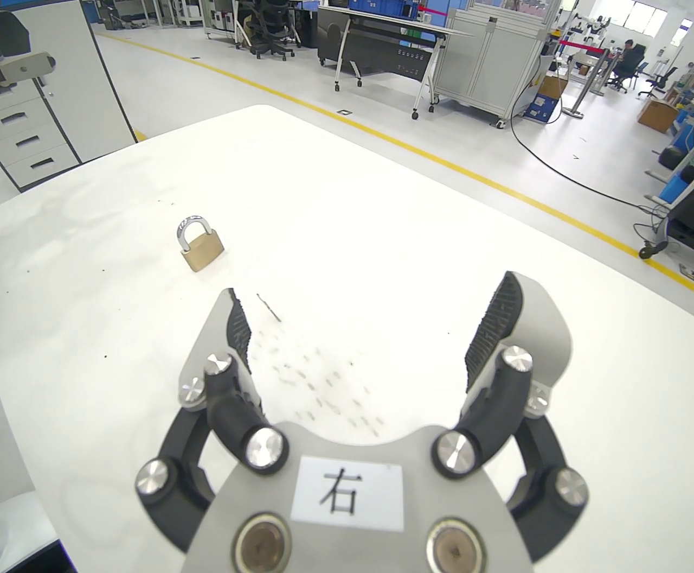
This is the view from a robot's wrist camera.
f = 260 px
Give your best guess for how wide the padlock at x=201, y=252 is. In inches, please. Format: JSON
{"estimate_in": 1.8}
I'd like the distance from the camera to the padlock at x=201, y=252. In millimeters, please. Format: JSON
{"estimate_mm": 301}
